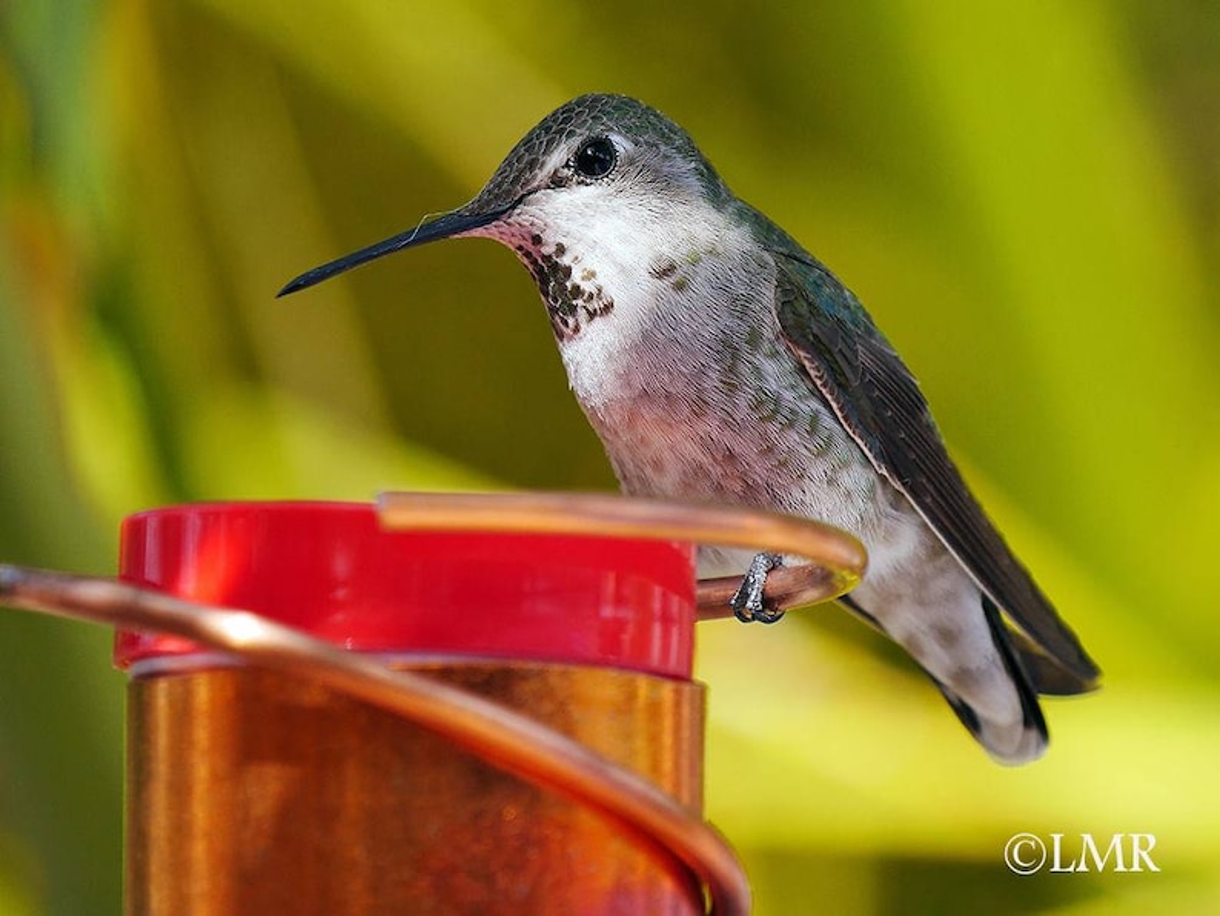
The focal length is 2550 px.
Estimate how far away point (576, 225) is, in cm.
19.4
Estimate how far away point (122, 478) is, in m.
0.26
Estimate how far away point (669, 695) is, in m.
0.14
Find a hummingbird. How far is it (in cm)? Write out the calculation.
Location: (759, 395)
Edges: (513, 149), (1048, 690)
Span in pixels = sqrt((1048 - 513)^2 + (690 - 149)^2) = 761 px
Real span ≈ 6.1 cm
Distance from the camera = focal length * real span / span in pixels = 2550 * 6.1 / 761 = 20.4 cm
